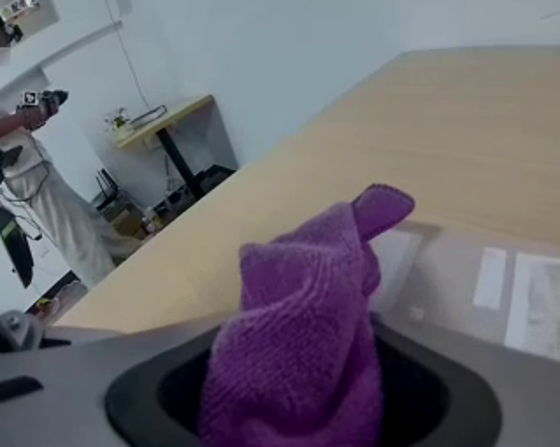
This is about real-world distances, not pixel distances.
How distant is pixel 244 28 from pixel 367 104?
0.833 m

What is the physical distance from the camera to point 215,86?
53.58 inches

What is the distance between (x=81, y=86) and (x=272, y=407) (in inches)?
89.68

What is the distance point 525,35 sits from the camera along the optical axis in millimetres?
324

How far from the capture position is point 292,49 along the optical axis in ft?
2.659

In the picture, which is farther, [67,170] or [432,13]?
[67,170]

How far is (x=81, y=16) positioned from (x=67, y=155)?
101.5 centimetres

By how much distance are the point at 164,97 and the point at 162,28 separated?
1.964 feet

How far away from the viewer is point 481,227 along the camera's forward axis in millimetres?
162

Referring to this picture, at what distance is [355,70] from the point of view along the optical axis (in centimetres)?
69.6

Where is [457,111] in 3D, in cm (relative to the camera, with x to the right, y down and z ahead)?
(22.5, -13.8, 27.3)

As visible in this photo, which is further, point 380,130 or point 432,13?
point 432,13

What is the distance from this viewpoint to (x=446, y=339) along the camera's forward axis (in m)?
0.096

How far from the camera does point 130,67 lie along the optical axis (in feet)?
5.452

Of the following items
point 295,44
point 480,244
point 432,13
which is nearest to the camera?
point 480,244

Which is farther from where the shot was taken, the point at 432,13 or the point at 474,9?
the point at 432,13

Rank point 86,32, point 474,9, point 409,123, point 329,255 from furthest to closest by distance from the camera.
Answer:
point 86,32, point 474,9, point 409,123, point 329,255

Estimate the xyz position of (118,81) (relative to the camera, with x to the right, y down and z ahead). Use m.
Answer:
(-1.238, -1.022, 1.657)

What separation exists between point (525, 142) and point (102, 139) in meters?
2.297

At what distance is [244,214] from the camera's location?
29.2 centimetres

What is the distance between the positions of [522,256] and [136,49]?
234.0cm

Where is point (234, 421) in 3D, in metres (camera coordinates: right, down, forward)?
(-0.014, 0.059, 0.071)

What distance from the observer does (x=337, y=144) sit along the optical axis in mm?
328
